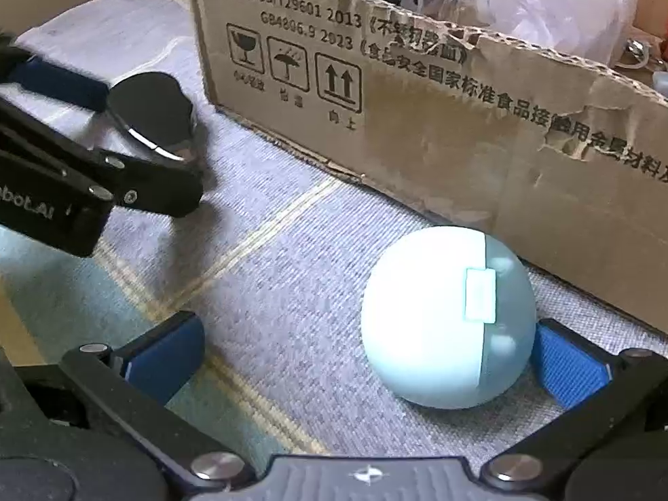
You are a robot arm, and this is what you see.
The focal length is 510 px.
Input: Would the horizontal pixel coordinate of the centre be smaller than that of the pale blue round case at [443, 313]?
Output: yes
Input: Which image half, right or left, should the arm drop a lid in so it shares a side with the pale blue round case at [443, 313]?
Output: right
